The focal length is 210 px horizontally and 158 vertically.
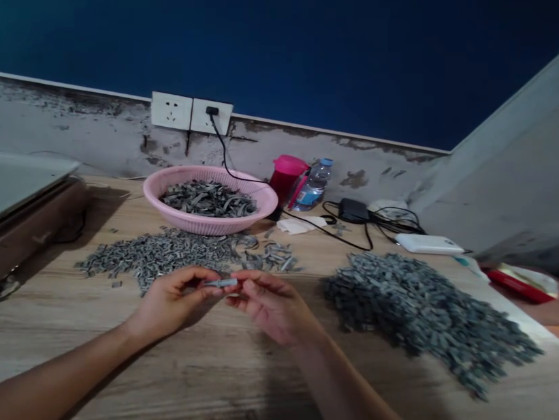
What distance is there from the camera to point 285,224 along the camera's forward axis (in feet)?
1.758

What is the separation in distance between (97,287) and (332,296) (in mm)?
376

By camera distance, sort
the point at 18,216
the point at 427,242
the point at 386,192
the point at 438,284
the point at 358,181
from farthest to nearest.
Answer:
the point at 386,192 > the point at 358,181 > the point at 427,242 > the point at 438,284 > the point at 18,216

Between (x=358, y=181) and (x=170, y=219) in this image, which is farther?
(x=358, y=181)

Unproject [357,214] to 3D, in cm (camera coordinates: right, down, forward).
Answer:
(21.2, 1.6, 66.9)

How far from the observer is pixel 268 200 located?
0.500 m

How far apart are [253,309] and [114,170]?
58.0 centimetres

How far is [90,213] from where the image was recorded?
36.9 centimetres

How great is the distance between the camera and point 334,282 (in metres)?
0.422

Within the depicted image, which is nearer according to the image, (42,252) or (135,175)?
(42,252)

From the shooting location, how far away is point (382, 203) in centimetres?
83.8

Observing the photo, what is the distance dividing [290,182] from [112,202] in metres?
0.461

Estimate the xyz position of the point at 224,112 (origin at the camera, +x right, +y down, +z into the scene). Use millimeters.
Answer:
(-124, -292, 468)

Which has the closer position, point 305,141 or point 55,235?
point 55,235

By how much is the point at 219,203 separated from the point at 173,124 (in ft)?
0.884

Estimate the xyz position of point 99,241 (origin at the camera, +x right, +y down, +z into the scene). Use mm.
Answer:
(-328, 77, 333)

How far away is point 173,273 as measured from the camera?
23.6cm

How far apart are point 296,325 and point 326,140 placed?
543 mm

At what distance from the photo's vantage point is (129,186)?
1.657 ft

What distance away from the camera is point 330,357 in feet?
0.784

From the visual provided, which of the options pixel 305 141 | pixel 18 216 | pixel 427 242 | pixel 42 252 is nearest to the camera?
pixel 18 216

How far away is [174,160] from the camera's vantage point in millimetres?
534

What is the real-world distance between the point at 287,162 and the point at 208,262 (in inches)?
13.55
